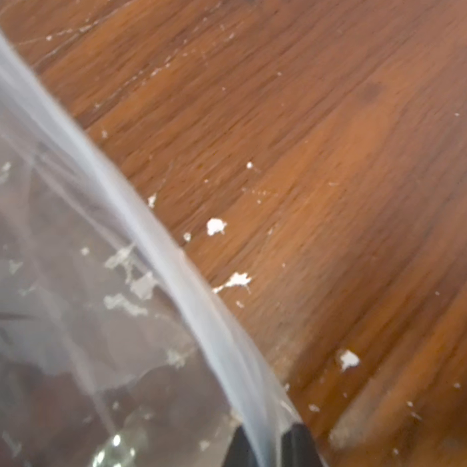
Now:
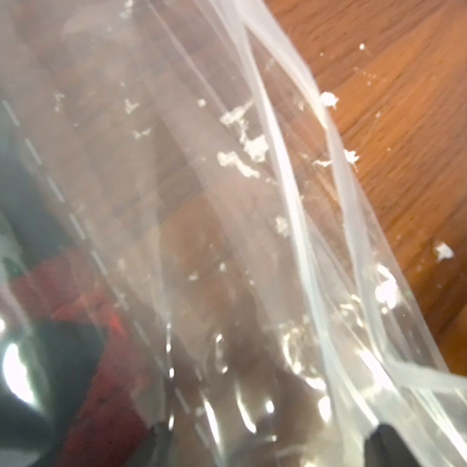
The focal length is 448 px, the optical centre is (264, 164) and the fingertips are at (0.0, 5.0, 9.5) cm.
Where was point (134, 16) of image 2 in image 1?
[10, 180]
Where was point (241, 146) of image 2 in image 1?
[127, 287]
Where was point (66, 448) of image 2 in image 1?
out of view
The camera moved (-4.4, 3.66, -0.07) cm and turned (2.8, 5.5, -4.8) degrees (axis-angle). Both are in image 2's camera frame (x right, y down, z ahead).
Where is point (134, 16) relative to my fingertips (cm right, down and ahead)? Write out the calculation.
Match in image 1: (10, 180)
Lens distortion: small
Corrected for the turn = (10, 180) rotated by (-2.8, -5.5, 4.8) degrees = (-52, 179)
Disparity in x = -52 − 134 = -186 px
Pixels from centre = -52 − 264 = -316 px
Depth = (focal length × move right − pixels from centre × move ahead) / disparity = (448 × (-4.4) − (-316) × (-0.07)) / (-186) = (-1971.2 − 22.12) / (-186) = -1993.32 / (-186) = 10.7 cm
Right of the camera ≈ -3.1 cm
Down from the camera ≈ -3.3 cm
From the fingertips = (right, down, depth) − fingertips = (-3.1, -3.3, 10.7) − (0.0, 5.0, 9.5) = (-3.1, -8.3, 1.2) cm
Would the fingertips close on that exact spot? no
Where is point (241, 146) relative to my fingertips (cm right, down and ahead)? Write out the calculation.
Match in image 1: (127, 287)
Lens distortion: small
Corrected for the turn = (127, 287) rotated by (-2.8, -5.5, 4.8) degrees = (65, 301)
Disparity in x = 65 − 241 = -176 px
Pixels from centre = 65 − 264 = -199 px
Depth = (focal length × move right − pixels from centre × move ahead) / disparity = (448 × (-4.4) − (-199) × (-0.07)) / (-176) = (-1971.2 − 13.93) / (-176) = -1985.13 / (-176) = 11.3 cm
Right of the camera = (x − centre x) × depth / focal length = (241 − 264) × 11.3 / 448 = -0.6 cm
Down from the camera = (y − centre y) × depth / focal length = (146 − 164) × 11.3 / 448 = -0.5 cm
From the fingertips = (right, down, depth) − fingertips = (-0.6, -0.5, 11.3) − (0.0, 5.0, 9.5) = (-0.6, -5.5, 1.8) cm
Would the fingertips close on that exact spot? no
